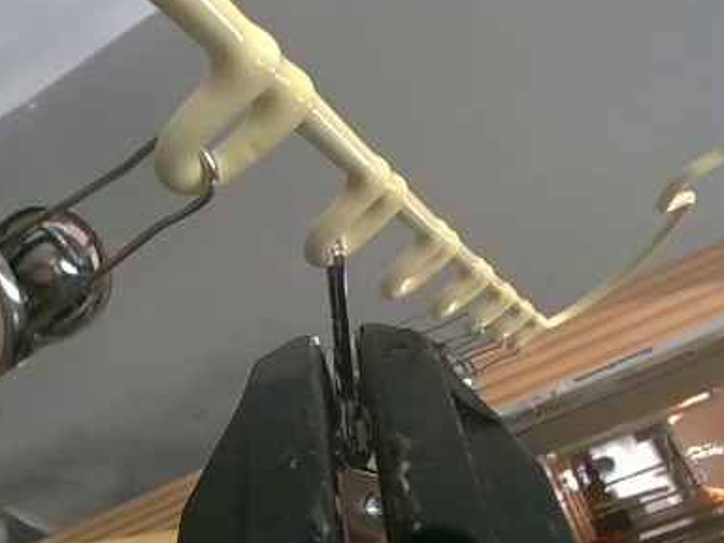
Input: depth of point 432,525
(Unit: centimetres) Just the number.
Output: 6.4
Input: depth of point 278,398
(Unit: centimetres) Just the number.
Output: 8.3
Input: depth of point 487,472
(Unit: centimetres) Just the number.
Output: 7.2
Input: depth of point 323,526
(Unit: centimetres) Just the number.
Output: 6.6
